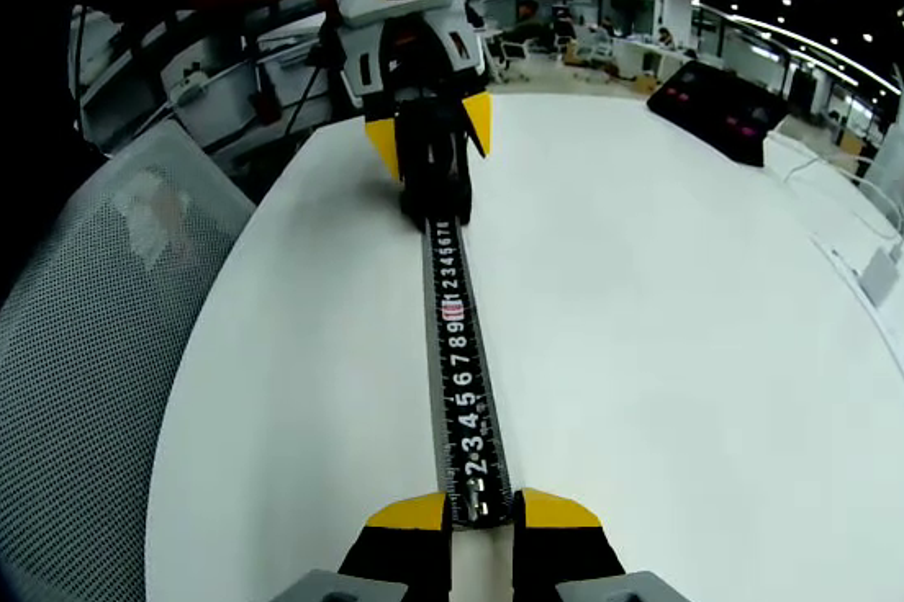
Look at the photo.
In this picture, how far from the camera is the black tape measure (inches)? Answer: Approximately 4.5 in
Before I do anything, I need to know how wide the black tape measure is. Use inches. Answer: Approximately 0.9 in
